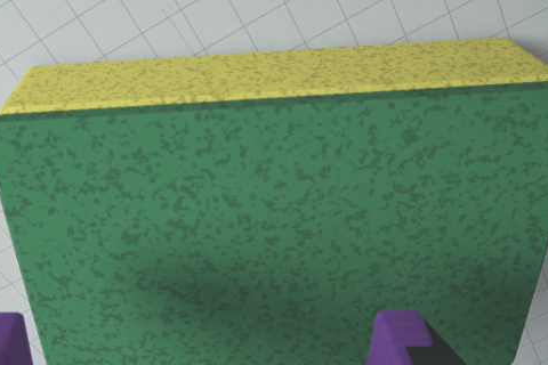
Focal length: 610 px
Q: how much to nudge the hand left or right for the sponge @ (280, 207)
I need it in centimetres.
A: Right by 1.6 cm.
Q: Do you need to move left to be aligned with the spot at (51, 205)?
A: Yes.
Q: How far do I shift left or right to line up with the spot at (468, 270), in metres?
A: Right by 0.057 m.
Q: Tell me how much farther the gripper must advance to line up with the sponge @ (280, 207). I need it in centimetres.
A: 2.6 cm.
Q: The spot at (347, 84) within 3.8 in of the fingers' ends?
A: Yes.
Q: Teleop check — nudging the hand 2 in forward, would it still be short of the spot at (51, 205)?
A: No.
